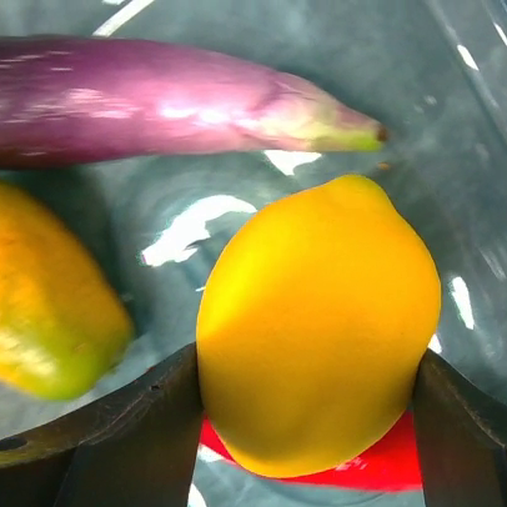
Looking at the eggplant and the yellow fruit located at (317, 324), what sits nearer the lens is the yellow fruit.
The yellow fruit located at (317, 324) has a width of 70 millimetres.
